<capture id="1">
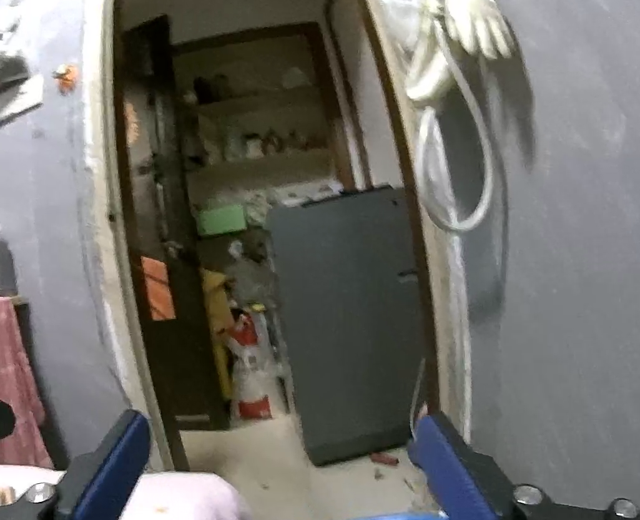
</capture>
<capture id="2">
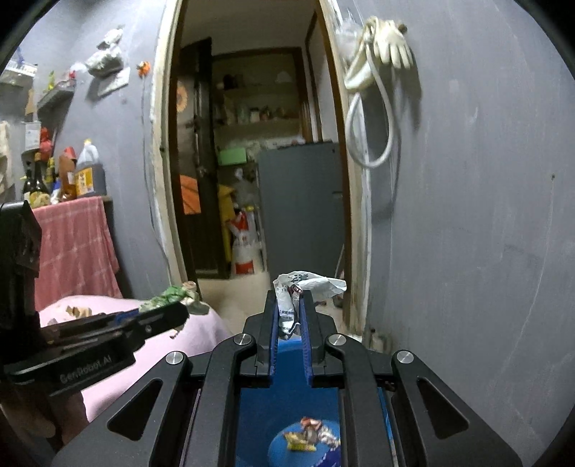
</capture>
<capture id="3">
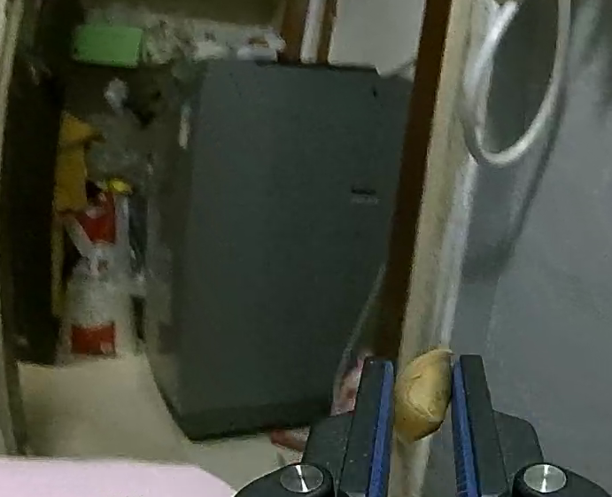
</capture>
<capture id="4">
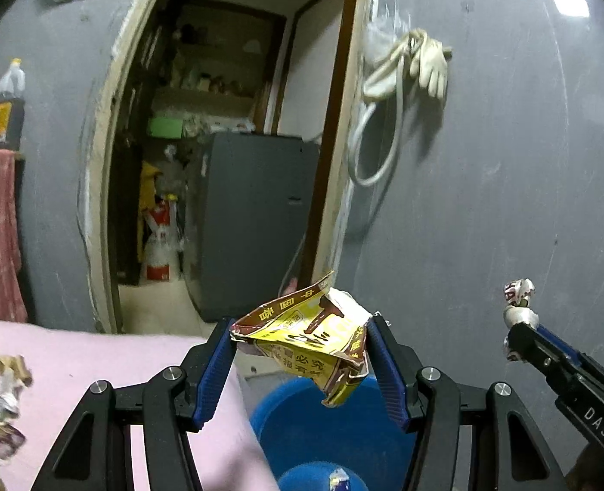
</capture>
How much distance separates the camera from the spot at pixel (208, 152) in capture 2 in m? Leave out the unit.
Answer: 1.45
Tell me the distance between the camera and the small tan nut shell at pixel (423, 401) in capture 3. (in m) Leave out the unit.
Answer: 0.11
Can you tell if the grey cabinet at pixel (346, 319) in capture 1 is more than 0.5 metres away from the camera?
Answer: yes
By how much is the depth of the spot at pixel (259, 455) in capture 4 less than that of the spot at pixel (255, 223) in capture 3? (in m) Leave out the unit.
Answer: 0.97
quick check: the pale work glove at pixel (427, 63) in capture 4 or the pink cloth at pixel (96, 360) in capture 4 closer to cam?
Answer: pink cloth
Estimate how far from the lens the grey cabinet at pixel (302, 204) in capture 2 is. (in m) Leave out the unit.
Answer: 1.11
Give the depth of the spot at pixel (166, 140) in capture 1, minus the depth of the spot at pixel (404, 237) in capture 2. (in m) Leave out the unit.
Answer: 0.88
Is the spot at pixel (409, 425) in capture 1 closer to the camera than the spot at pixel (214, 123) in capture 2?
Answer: yes
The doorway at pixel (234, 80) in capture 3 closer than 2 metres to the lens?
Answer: yes
